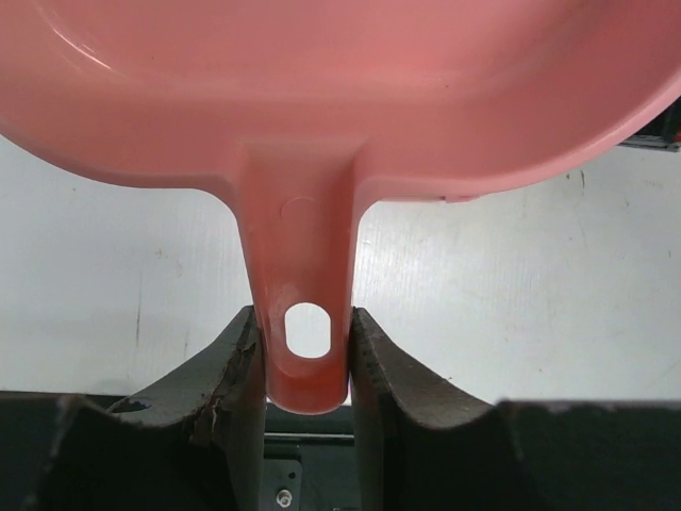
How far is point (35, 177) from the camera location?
0.36 metres

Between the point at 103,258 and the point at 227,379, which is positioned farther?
the point at 103,258

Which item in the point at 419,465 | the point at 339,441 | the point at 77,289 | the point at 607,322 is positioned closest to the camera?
the point at 419,465

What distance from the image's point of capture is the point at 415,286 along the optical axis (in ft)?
1.41

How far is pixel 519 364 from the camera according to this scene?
45.5cm

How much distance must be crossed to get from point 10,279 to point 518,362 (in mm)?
460

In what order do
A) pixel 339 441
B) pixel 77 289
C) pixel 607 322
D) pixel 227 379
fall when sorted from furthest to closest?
pixel 607 322 → pixel 339 441 → pixel 77 289 → pixel 227 379

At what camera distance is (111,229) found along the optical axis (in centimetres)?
37.7

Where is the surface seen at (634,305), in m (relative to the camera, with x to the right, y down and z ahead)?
(0.301, 0.051, 0.478)

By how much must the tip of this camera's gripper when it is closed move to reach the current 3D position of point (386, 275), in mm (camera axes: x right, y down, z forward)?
(49, -3, 276)

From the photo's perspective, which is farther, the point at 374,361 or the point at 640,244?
the point at 640,244

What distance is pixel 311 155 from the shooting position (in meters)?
0.10

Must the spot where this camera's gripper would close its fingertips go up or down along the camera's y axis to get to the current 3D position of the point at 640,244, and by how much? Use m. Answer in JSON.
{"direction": "up", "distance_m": 0.033}

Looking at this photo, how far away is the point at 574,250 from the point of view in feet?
1.52

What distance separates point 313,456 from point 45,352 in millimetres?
248

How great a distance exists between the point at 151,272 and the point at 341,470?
0.809ft

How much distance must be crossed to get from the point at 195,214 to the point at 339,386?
0.983 ft

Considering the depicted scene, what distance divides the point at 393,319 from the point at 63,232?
29.3 cm

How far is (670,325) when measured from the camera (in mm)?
487

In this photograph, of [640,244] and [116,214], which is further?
[640,244]

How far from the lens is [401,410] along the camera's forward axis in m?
0.07

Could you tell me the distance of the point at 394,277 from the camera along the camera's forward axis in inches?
16.79

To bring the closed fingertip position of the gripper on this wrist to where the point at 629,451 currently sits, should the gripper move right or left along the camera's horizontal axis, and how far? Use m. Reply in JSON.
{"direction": "right", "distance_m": 0.025}

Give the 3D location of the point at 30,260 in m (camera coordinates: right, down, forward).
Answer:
(-0.251, 0.004, 0.365)

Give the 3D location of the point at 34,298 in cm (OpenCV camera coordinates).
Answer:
(-24.9, 3.5, 36.7)

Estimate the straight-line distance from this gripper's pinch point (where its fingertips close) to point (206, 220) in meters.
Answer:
0.27

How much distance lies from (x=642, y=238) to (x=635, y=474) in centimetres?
53.1
